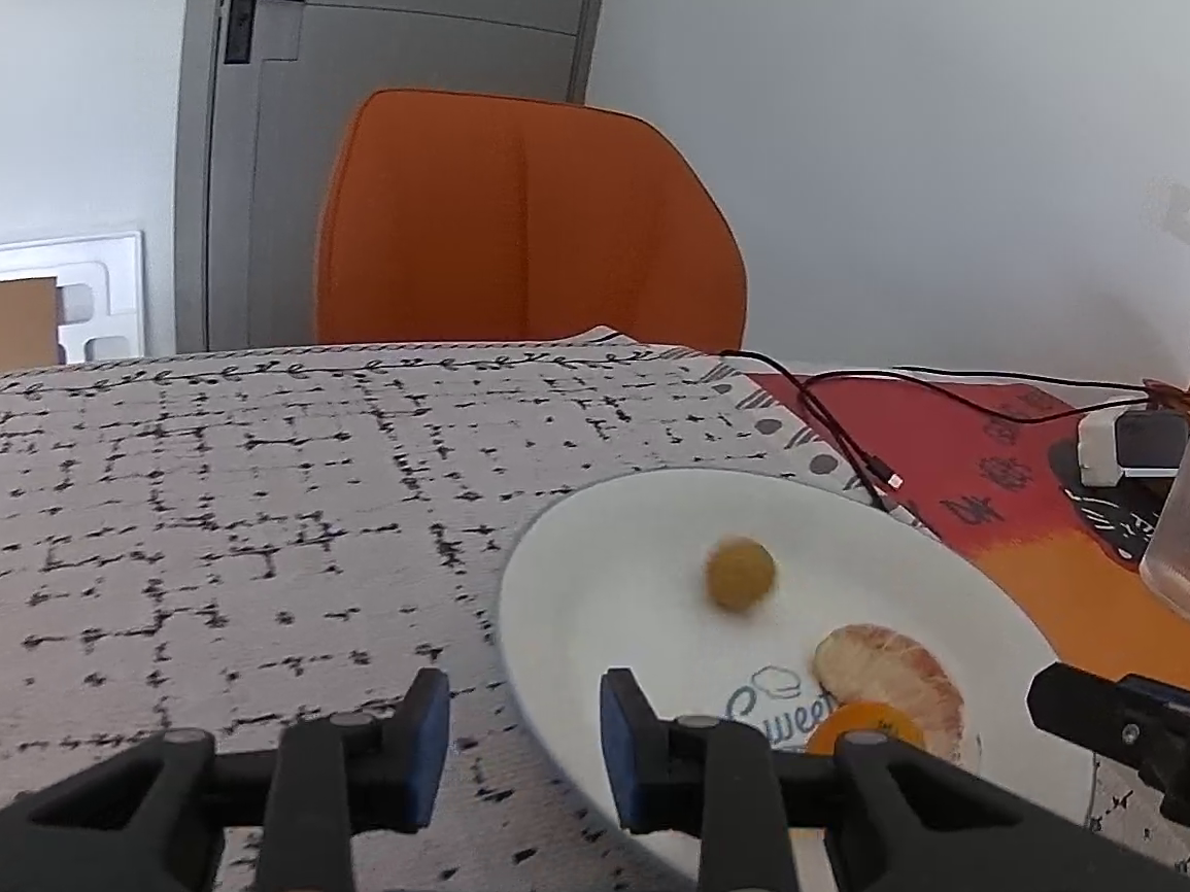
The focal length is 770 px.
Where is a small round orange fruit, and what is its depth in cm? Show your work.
Pixel: (739, 568)
Edge pixels: (740, 538), (740, 612)
Size in pixels = 612 - 538 = 74 px
Actual size ~ 2.8 cm
Depth = focal length * actual size / size in pixels = 770 * 2.8 / 74 = 29.1 cm
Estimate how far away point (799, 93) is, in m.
1.017
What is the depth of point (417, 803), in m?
0.095
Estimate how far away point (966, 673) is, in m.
0.250
